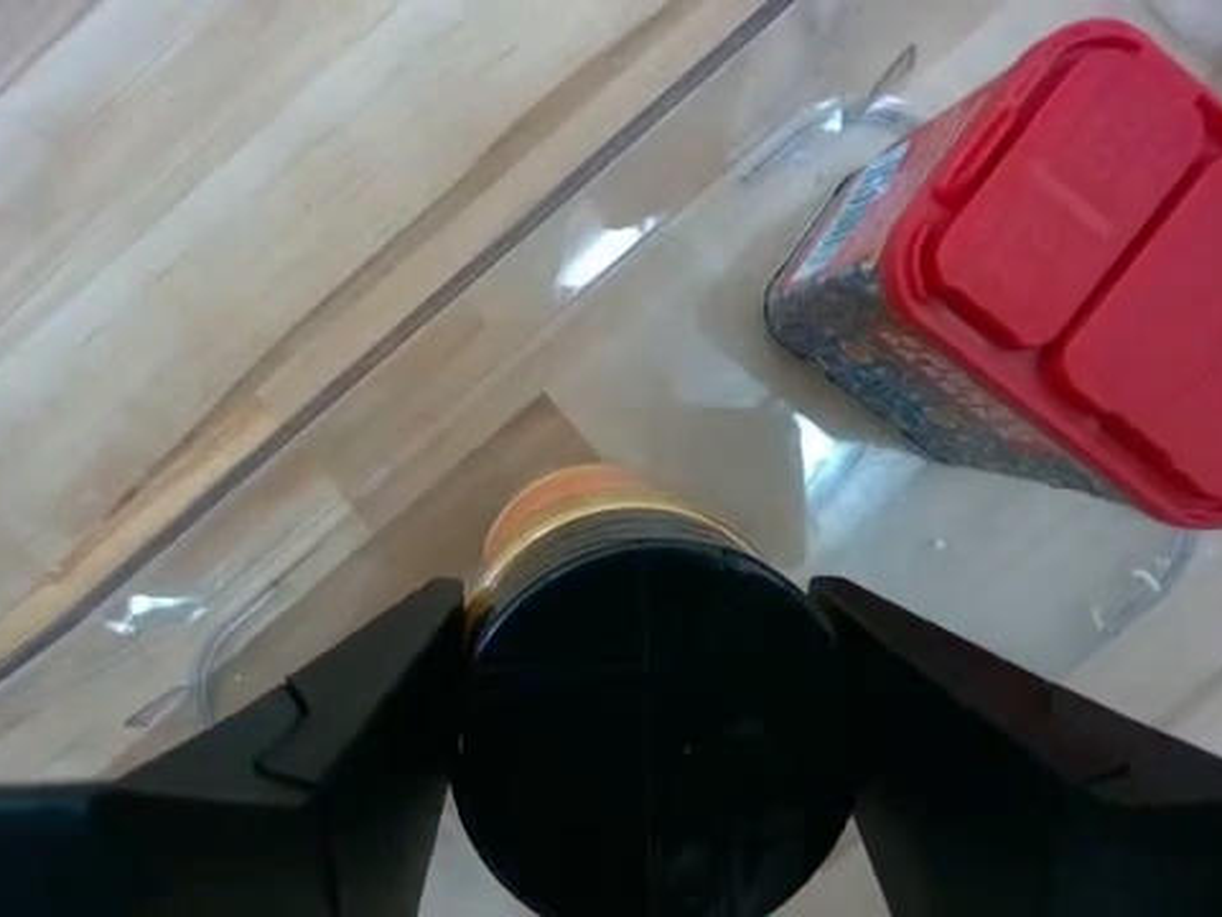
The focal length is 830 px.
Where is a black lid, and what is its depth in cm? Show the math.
Pixel: (653, 775)
Endpoints: (463, 731), (845, 726)
Size in the image = √((845 − 463)² + (731 − 726)²) = 382 px
Actual size ≈ 4.0 cm
Distance = focal length × actual size ÷ size in the image = 830 × 4.0 ÷ 382 = 8.7 cm
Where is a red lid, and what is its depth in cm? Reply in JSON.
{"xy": [1129, 266], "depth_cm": 11.0}
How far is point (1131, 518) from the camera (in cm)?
19.9
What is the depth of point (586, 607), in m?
0.084
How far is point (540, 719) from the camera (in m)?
0.084
